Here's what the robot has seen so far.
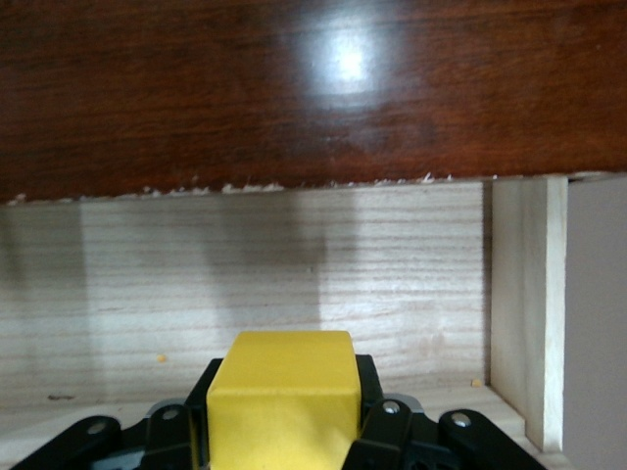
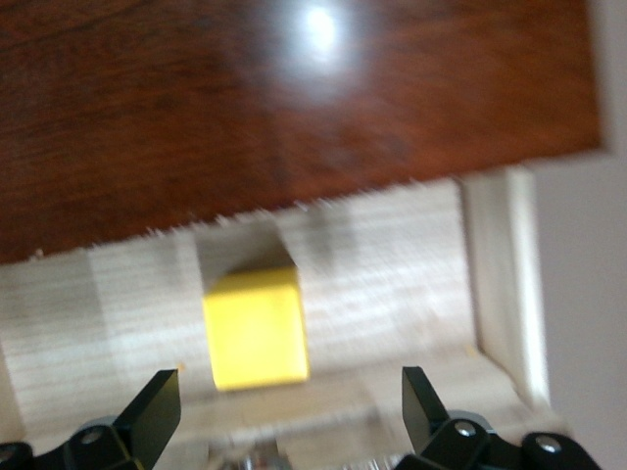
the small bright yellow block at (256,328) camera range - 7.6 in.
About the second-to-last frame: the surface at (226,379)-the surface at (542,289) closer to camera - The surface at (226,379).
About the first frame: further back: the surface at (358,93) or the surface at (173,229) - The surface at (173,229).
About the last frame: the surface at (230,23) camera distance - 5.5 in.
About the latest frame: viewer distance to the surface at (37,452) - 8.7 in.
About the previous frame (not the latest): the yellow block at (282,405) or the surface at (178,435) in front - The surface at (178,435).
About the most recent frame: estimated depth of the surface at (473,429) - 4.0 in.
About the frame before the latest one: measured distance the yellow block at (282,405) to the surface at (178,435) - 1.3 in.
